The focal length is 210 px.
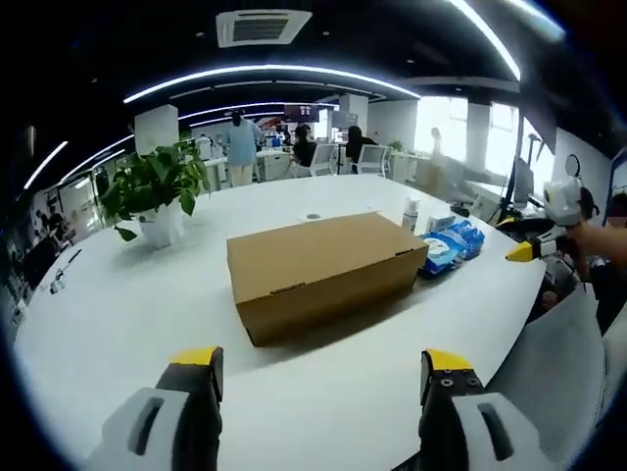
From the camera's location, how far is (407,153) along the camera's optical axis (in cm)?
399.0

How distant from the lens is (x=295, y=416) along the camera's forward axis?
6.91 inches

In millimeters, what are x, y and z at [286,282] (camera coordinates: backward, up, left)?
(-233, -29, 42)

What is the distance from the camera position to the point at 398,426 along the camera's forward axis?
6.26 inches

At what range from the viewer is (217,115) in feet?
15.583

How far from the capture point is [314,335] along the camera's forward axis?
27.4 cm

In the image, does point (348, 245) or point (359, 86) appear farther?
point (359, 86)

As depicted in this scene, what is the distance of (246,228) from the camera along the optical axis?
56.2 centimetres

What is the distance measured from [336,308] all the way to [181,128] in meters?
7.048

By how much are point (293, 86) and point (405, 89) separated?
2.905 metres

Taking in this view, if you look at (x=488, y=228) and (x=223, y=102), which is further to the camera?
(x=223, y=102)

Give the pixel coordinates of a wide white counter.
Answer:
(118,314)

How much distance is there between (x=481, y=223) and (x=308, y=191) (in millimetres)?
770

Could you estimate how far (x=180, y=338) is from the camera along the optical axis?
24.7cm

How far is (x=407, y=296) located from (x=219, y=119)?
23.731ft

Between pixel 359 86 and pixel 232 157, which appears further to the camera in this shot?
pixel 359 86

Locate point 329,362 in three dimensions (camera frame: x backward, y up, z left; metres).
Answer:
(-0.239, -0.135, -0.008)

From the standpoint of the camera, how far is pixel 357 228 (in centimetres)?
35.2
